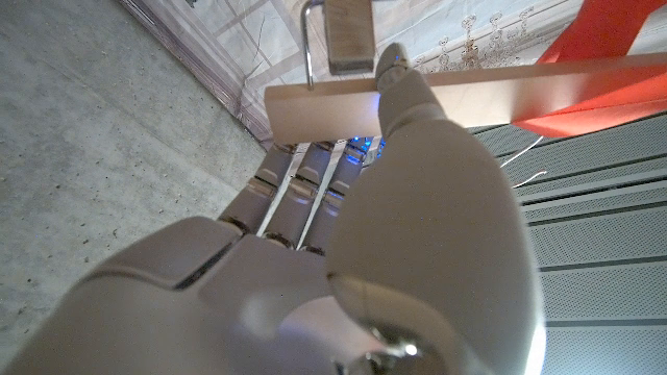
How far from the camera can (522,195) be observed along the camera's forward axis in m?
1.162

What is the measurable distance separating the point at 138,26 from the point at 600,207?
1.743m

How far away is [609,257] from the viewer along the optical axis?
3.093 feet

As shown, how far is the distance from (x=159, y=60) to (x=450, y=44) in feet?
2.353

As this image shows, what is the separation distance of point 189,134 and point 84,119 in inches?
8.16

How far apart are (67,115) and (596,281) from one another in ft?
5.507

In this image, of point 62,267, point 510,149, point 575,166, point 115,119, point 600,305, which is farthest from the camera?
point 510,149

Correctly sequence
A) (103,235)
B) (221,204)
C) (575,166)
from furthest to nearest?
(575,166) > (221,204) > (103,235)

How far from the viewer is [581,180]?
107.3 centimetres

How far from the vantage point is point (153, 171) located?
532 millimetres

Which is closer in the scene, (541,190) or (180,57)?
(180,57)

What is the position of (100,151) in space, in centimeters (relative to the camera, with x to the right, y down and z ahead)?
(-46.2, -8.0, 45.1)

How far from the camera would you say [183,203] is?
0.582 m

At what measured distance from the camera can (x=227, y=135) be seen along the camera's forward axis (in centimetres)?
75.4

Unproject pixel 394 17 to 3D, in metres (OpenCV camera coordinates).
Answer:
(0.120, -0.349, 0.489)

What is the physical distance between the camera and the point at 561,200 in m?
1.083

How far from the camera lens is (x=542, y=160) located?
1.175 metres

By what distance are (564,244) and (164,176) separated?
1505mm

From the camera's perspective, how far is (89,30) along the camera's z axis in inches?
18.58

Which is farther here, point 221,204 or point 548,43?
point 221,204

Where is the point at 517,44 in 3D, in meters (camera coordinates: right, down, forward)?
(0.399, -0.311, 0.514)

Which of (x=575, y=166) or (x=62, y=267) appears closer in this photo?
(x=62, y=267)

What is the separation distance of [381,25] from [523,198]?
111.2 cm
